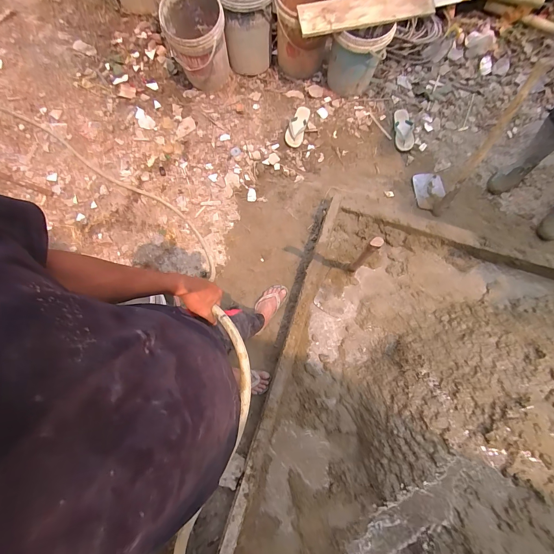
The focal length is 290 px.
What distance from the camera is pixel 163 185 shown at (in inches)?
62.76

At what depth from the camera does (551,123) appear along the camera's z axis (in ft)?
4.253

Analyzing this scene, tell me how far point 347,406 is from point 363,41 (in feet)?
5.617

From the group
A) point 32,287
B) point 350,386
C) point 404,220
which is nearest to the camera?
point 32,287

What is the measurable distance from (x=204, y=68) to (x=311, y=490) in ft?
6.816

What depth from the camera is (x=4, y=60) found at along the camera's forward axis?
1770mm

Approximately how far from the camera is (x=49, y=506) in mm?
146

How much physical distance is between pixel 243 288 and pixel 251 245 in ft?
0.747

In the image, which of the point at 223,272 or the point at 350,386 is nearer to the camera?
the point at 350,386

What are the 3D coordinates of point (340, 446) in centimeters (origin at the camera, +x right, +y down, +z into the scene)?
(27.1, 73.2, 123.6)

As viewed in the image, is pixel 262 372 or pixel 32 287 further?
pixel 262 372

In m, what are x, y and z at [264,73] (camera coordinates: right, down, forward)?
(-0.075, -1.220, 1.774)

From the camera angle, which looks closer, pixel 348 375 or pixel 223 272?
pixel 348 375

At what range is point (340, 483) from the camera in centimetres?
118.0

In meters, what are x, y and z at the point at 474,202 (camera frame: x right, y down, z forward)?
(1.060, -0.398, 1.579)

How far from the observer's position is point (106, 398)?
0.211 metres

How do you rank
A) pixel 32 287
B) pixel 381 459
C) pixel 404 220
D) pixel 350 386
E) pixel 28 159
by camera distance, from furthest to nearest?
pixel 28 159
pixel 404 220
pixel 350 386
pixel 381 459
pixel 32 287

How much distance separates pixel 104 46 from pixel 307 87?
1254mm

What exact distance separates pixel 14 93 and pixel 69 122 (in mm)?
422

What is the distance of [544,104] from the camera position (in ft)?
5.554

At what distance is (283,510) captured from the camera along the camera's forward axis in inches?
46.55

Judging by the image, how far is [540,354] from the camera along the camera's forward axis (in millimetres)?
1065

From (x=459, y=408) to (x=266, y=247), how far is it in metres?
1.024
